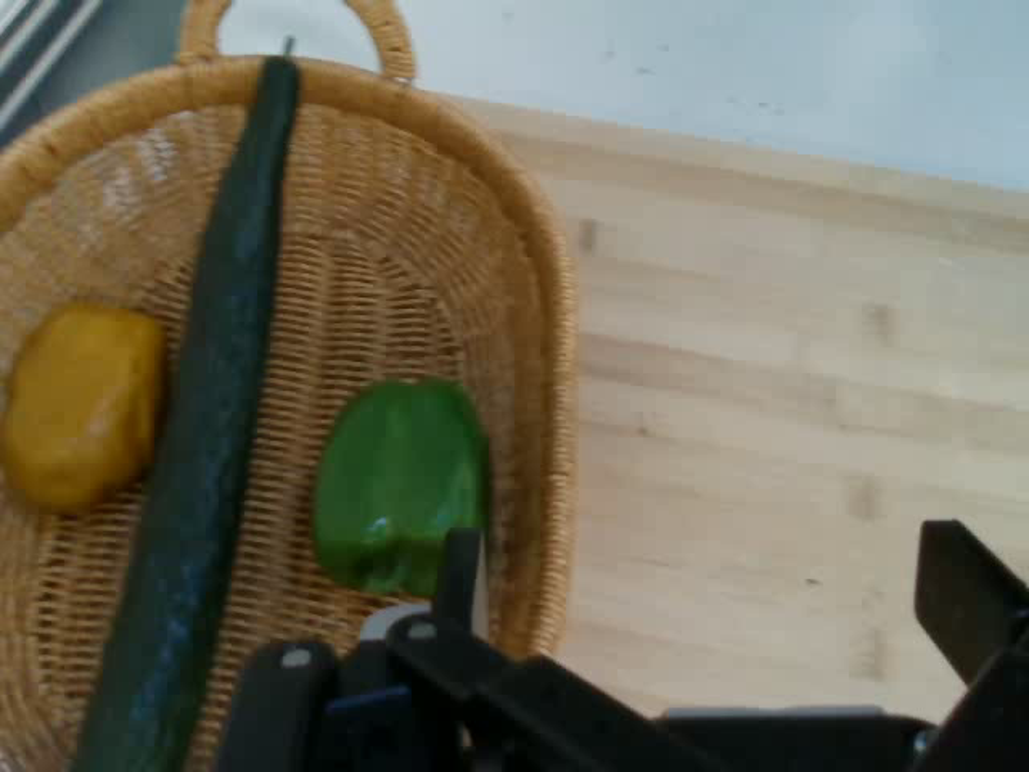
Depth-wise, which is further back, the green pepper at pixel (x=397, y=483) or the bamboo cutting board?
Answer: The bamboo cutting board
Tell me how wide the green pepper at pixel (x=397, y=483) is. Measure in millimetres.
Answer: Roughly 67 millimeters
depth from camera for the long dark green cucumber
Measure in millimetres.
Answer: Roughly 377 millimeters
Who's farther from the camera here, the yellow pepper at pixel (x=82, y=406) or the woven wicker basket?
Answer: The woven wicker basket
